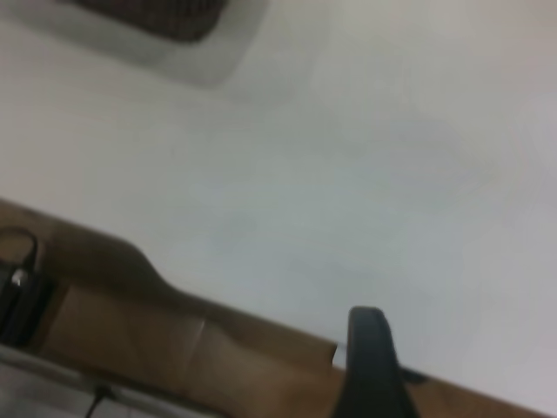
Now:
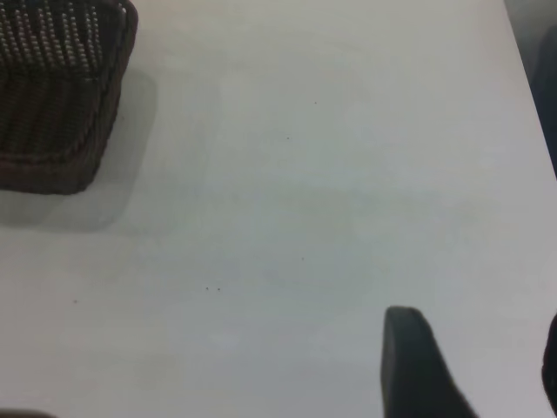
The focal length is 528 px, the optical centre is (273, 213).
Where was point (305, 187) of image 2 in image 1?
[421, 94]
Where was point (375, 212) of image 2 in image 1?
[488, 140]
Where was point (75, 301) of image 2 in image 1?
[172, 154]
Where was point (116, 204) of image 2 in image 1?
[226, 66]
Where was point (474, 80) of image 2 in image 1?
out of view
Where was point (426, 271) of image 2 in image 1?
[522, 215]
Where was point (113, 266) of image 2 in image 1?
[212, 129]
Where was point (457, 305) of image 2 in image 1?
[541, 257]
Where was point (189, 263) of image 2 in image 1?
[284, 145]
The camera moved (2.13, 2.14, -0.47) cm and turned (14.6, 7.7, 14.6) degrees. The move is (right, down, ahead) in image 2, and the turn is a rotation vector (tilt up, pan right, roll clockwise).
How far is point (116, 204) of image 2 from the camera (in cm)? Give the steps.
Same point in image 1: (226, 66)
Lens distortion: small
Corrected for the turn = (226, 66) rotated by (-14.6, -7.7, -14.6) degrees = (138, 226)
Disparity in x = 138 - 116 = 22 px
Pixels from centre = 138 - 273 = -135 px
Depth = (focal length * move right - pixels from centre * move ahead) / disparity = (528 * 2.13 - (-135) * (-0.47)) / 22 = (1124.64 - 63.45) / 22 = 1061.19 / 22 = 48.2 cm
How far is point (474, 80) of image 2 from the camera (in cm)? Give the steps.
Same point in image 1: out of view, so can't triangulate
Depth by eye ≈ 59.7 cm
